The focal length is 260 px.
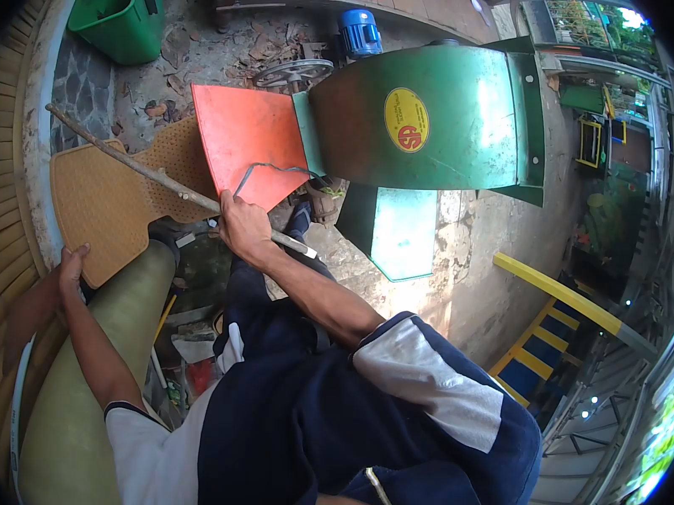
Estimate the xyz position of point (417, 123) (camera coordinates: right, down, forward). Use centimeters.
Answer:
(10.7, -17.1, 29.9)

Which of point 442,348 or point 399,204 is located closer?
point 442,348

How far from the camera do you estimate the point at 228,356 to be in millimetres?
448

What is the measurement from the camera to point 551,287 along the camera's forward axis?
72.02 inches

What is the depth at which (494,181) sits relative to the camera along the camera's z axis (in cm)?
31.0

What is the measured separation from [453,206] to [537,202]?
172.4cm

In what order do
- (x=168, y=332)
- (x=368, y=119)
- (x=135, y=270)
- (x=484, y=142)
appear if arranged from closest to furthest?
(x=484, y=142) < (x=368, y=119) < (x=135, y=270) < (x=168, y=332)

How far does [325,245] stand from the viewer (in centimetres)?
153.5

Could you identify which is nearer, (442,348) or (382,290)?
(442,348)

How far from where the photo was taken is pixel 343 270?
1.661 meters

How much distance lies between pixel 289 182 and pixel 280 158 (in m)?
0.057

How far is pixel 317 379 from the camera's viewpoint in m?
0.296

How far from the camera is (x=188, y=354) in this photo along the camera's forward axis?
1041 millimetres

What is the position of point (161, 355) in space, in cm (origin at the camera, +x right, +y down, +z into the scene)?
(-94.2, 55.0, 107.1)

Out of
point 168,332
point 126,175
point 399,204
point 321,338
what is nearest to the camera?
point 321,338

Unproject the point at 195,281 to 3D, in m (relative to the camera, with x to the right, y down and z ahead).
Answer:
(-0.775, 0.156, 1.266)

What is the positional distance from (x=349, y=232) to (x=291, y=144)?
0.247 meters

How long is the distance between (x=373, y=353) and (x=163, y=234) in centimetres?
124.4

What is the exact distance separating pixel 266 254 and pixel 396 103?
1.033 ft

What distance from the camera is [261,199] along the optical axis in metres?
0.512

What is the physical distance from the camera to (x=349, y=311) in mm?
401

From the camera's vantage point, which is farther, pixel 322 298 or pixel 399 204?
pixel 399 204

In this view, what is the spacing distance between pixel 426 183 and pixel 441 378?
0.250 metres
